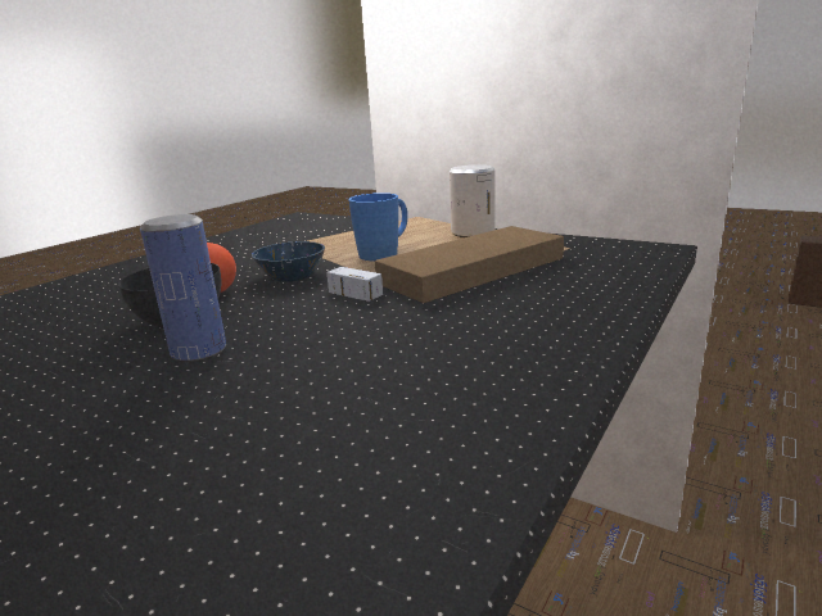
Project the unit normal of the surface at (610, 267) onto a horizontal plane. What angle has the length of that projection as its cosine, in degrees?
90
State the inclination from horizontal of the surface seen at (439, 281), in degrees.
90
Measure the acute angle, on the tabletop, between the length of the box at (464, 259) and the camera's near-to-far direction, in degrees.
55
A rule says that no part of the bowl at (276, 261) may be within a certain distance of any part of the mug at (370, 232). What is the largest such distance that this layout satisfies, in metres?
0.058
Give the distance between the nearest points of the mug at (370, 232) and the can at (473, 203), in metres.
0.082
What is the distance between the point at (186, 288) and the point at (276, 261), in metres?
0.220
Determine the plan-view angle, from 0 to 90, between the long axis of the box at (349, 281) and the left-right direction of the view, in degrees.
37
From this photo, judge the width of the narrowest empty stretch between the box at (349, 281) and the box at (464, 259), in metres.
0.017
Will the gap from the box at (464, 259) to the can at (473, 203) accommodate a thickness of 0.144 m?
no
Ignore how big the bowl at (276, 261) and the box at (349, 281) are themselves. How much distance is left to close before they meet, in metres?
0.051
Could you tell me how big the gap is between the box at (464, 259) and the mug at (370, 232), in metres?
0.081
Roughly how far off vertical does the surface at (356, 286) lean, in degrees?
0
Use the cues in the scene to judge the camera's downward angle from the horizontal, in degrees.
21
